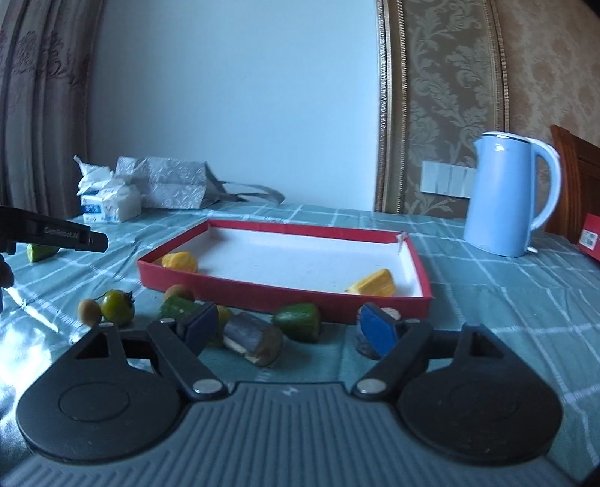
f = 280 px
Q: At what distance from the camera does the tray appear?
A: 9.8 inches
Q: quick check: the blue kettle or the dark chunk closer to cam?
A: the dark chunk
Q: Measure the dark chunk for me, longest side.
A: 1.8 inches
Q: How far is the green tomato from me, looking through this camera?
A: 8.6 inches
